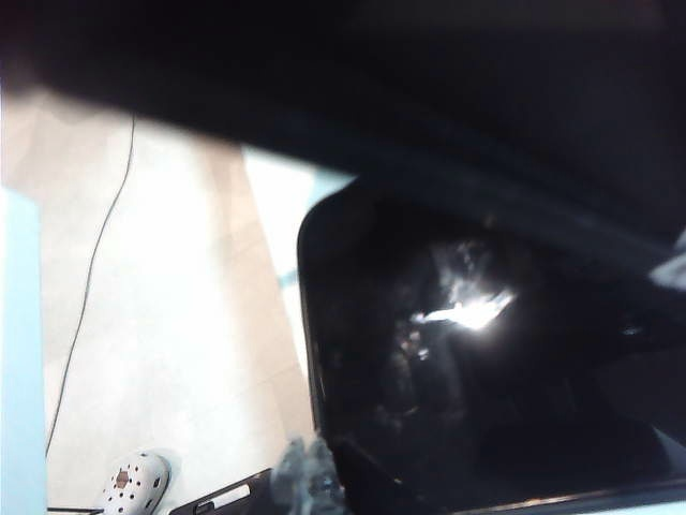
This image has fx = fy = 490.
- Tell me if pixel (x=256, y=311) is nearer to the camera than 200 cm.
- Yes
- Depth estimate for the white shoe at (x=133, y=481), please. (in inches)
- 36.4 in
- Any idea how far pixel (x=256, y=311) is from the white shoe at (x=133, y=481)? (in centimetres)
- 38.7 cm
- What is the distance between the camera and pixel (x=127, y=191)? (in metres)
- 1.320 m
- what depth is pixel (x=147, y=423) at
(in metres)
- 1.036 m
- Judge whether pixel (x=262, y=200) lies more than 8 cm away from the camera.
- Yes
